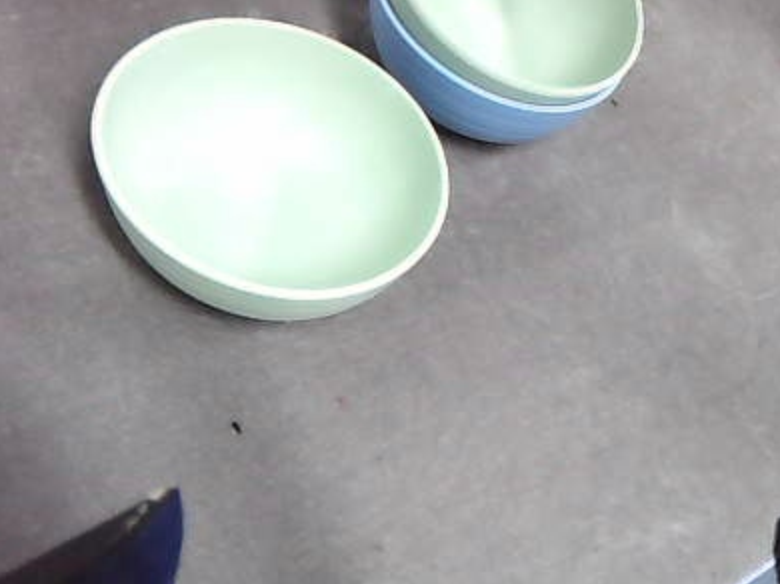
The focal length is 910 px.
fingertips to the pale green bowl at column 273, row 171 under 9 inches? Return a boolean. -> False
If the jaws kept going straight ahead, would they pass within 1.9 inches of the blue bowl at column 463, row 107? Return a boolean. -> True
